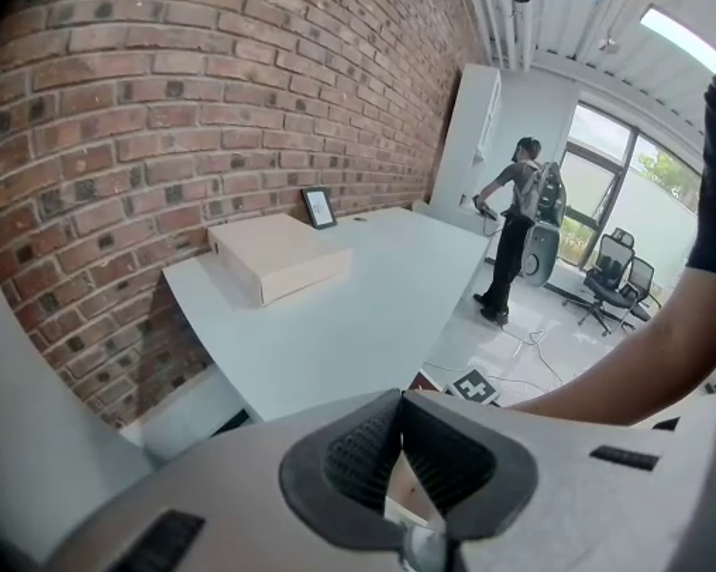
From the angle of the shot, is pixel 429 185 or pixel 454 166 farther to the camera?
pixel 429 185

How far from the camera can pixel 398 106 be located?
886mm

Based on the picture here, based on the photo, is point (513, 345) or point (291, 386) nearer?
point (291, 386)

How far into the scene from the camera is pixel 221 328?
0.34 meters

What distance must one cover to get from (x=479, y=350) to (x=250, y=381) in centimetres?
154.6

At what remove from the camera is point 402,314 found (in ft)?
1.40

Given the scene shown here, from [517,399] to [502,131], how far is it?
2.92m

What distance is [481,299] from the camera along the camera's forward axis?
179.7 centimetres

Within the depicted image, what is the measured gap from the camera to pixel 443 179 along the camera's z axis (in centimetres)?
151.5

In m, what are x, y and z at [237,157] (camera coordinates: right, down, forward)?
(-0.333, -0.341, 0.500)

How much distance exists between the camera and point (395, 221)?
992mm

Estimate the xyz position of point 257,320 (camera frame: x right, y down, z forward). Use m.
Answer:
(-0.179, 0.060, 0.367)

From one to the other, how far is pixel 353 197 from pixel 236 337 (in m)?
0.83

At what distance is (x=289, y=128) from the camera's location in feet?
1.88

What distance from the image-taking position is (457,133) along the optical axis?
4.254ft

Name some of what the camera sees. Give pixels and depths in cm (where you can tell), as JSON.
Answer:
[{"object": "white tabletop", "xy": [350, 327], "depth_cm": 38.0}, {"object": "brick wall", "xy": [152, 144]}]

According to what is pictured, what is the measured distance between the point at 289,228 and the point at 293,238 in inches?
2.73

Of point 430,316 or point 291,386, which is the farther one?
point 430,316
